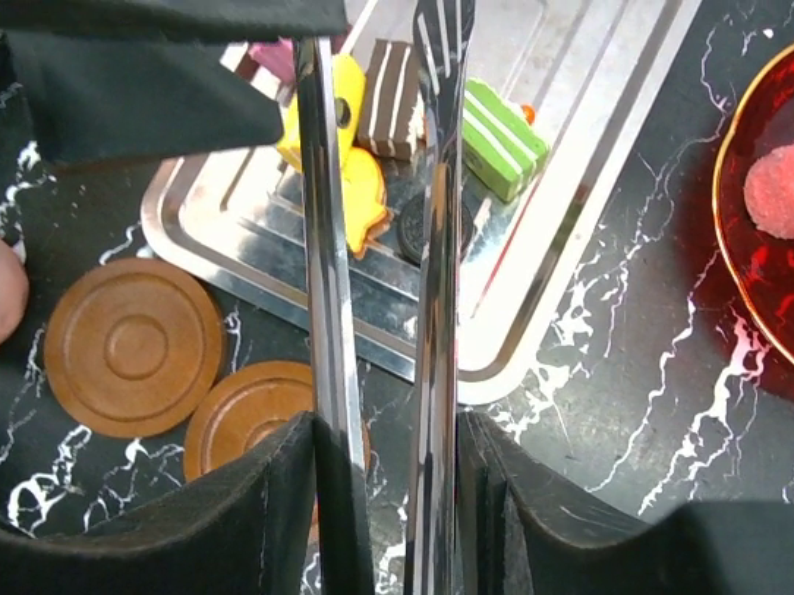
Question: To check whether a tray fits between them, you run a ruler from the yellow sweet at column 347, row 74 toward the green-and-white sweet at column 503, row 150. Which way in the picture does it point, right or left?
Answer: right

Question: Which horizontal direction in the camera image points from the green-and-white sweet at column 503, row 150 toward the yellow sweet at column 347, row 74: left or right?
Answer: left

